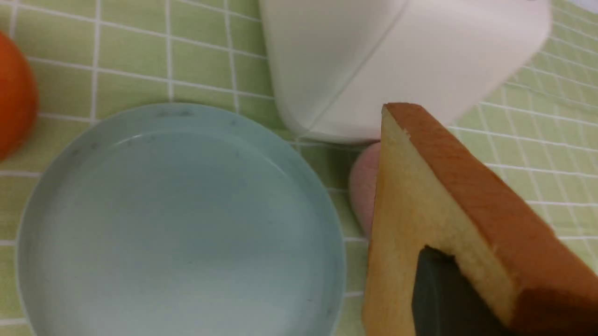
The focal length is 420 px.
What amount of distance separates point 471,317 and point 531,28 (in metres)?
0.225

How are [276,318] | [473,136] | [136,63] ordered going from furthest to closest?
[473,136] > [136,63] > [276,318]

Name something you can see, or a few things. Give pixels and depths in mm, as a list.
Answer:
- plate [178,223]: 271 mm
- orange persimmon [16,93]: 227 mm
- slice [420,196]: 121 mm

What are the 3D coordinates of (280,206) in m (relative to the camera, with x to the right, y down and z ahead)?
(-0.016, 0.025, 0.310)

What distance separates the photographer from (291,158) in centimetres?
32.5

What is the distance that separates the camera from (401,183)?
0.465ft

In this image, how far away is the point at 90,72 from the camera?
298 mm

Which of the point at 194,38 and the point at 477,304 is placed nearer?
the point at 477,304

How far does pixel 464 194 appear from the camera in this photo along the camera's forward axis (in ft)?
0.325

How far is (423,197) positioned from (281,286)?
18.7cm

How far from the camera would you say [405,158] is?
5.32 inches

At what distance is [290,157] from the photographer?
0.325 m

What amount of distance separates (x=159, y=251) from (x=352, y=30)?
0.172m

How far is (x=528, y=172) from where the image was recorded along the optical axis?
0.524 m

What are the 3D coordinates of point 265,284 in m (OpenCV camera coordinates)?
(-0.024, 0.074, 0.281)

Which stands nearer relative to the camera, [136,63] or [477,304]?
[477,304]

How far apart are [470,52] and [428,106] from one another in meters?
0.052

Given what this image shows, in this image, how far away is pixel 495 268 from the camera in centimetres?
8.0
